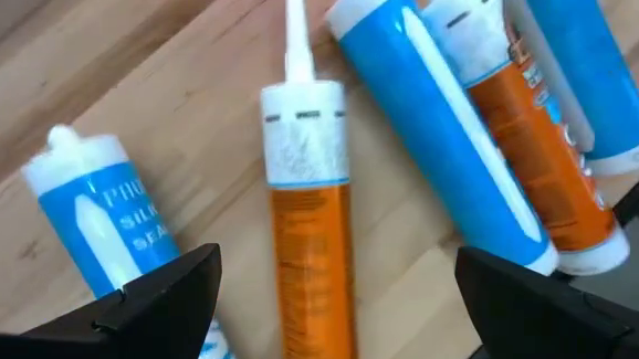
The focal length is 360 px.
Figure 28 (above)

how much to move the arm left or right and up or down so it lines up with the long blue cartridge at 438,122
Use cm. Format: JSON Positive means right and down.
{"right_cm": 6.5, "down_cm": -2.7}
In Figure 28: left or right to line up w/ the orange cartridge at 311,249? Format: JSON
{"estimate": "left"}
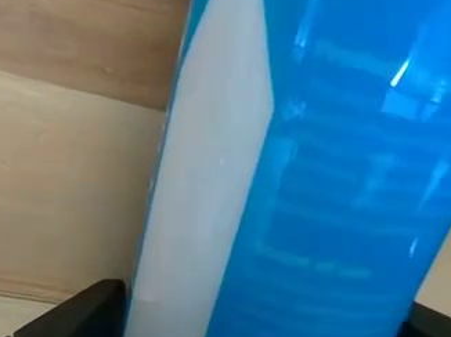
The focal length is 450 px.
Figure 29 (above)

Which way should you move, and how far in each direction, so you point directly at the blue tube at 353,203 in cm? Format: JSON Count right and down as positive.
{"right_cm": 1.1, "down_cm": -3.6}
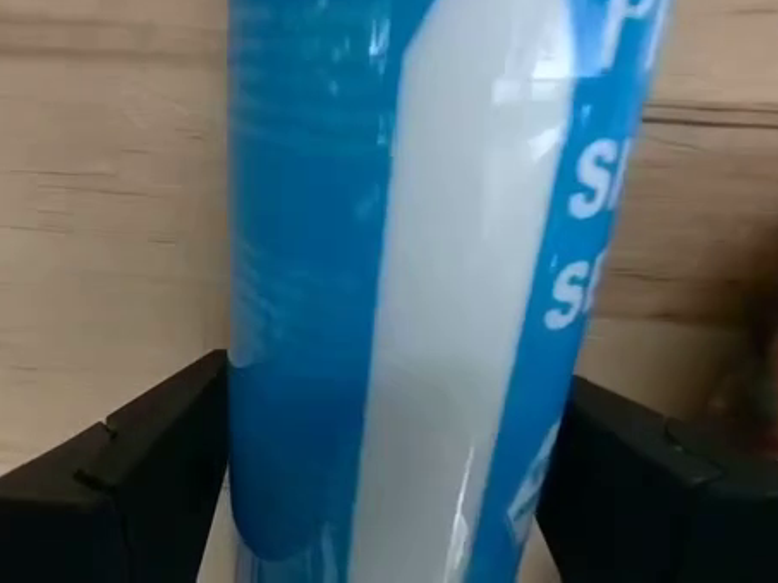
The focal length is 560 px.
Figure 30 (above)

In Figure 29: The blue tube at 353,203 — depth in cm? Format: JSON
{"estimate_cm": 6.2}
